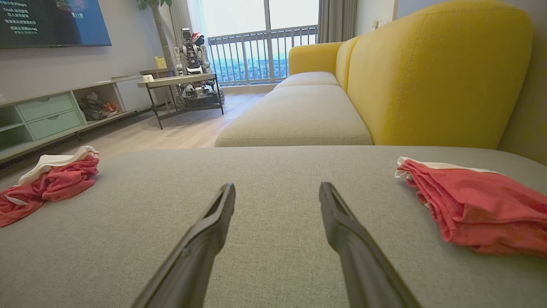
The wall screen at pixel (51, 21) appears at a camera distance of 183 cm.
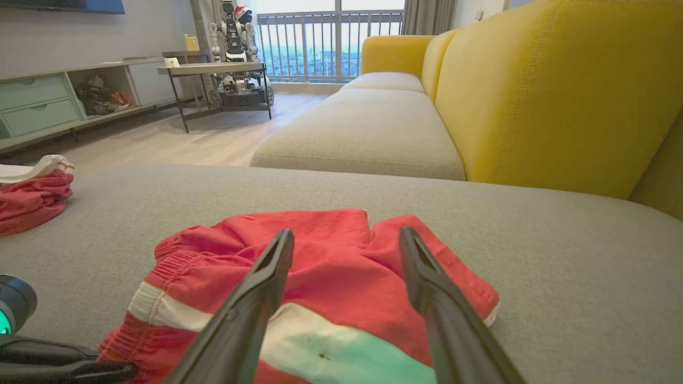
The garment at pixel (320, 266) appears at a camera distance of 17 cm.
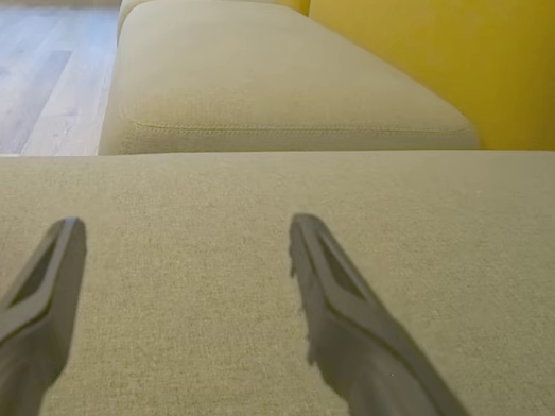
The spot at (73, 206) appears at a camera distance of 40 cm.
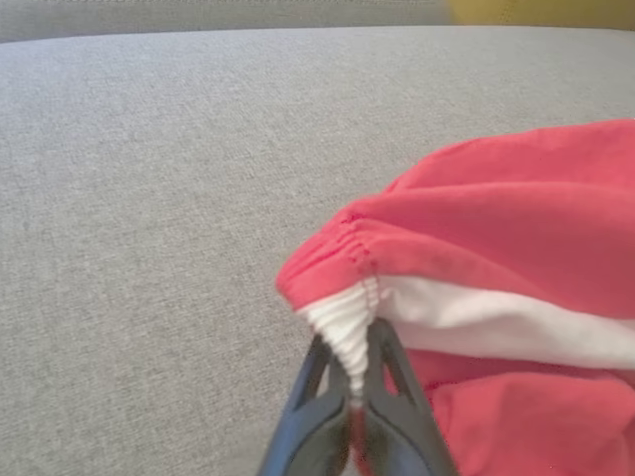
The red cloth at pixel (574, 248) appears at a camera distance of 12 cm.
